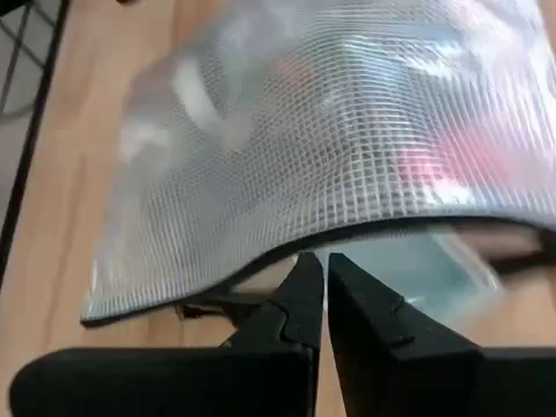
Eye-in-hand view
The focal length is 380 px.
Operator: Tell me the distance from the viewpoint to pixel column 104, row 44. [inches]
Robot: The depth is 15.0 inches.
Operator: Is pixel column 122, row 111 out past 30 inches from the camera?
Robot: no
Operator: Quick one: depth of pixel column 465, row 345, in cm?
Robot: It's 5.8 centimetres away.
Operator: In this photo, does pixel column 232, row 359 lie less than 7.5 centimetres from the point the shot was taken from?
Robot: yes
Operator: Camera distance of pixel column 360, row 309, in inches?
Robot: Close to 2.8 inches.
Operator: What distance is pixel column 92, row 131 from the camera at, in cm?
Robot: Maybe 34.7 centimetres.
